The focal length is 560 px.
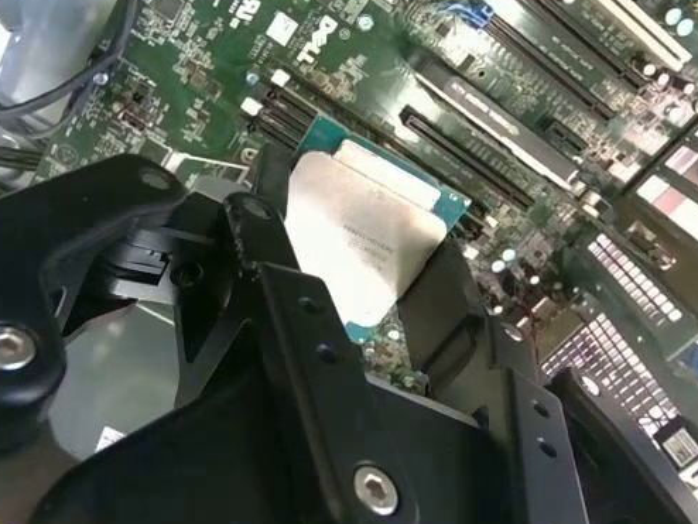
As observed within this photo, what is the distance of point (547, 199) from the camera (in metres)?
0.335

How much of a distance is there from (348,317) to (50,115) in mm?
250

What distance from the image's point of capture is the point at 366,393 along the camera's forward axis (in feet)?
0.250

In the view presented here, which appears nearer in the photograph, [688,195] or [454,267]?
[454,267]

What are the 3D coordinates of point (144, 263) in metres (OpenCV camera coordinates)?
(-0.038, 0.000, 0.102)

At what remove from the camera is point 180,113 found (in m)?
0.298

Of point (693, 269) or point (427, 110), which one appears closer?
point (693, 269)

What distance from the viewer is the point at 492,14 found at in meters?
0.274

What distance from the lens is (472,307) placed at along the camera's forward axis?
129mm

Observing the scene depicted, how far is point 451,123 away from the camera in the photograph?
309 mm

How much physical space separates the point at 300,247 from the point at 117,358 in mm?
210

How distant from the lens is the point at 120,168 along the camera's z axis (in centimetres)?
9.9

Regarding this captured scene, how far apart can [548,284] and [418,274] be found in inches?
9.17

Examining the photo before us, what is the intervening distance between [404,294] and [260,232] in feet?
0.199

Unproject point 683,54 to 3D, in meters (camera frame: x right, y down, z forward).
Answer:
(0.166, -0.103, 0.282)

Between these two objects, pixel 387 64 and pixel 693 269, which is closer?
pixel 693 269

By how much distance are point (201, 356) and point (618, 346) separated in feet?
0.885

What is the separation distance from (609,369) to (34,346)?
0.304m

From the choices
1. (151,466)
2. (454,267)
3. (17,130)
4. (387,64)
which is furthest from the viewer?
(17,130)

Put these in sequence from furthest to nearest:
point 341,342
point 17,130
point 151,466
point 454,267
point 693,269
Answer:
point 17,130
point 693,269
point 454,267
point 341,342
point 151,466

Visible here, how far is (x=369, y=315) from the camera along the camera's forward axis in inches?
6.11

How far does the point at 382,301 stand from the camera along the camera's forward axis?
15.3 cm

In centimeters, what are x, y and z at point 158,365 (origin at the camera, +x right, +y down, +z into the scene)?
(-11.2, 6.1, 32.4)
